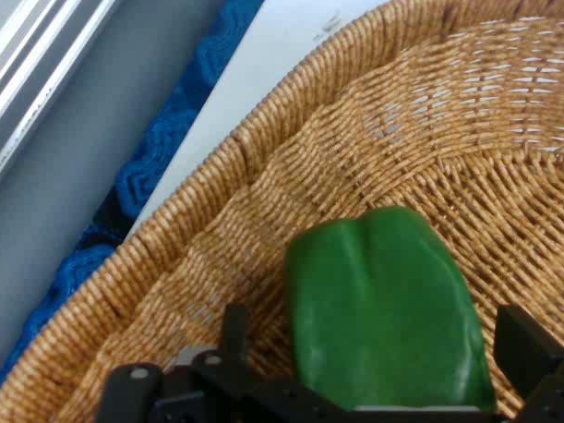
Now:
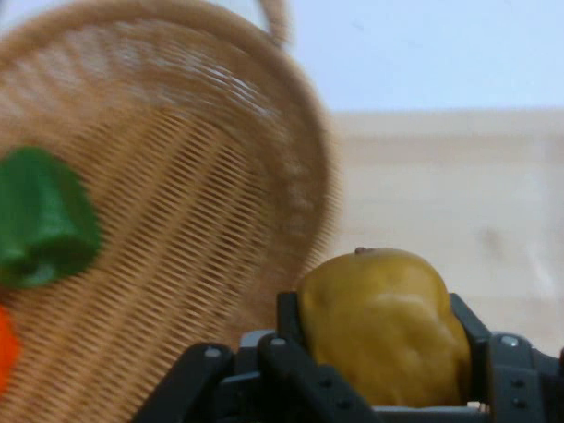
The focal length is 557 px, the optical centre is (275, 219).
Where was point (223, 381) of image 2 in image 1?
on the gripper
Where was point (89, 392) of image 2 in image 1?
out of view
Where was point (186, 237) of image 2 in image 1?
out of view
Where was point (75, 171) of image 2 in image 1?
hidden
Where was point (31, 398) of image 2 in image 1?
out of view
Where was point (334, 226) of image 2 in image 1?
out of view
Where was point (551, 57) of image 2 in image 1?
out of view
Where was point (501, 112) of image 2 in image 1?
out of view
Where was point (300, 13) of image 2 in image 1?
out of view
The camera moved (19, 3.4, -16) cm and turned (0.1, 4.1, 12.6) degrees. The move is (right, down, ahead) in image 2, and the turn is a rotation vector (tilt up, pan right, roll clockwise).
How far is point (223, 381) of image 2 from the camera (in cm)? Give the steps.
Same point in image 1: it moves with the camera, so can't triangulate
Estimated depth ≈ 12.7 cm
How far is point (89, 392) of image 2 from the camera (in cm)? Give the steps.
Same point in image 1: out of view, so can't triangulate
Estimated depth ≈ 36.5 cm
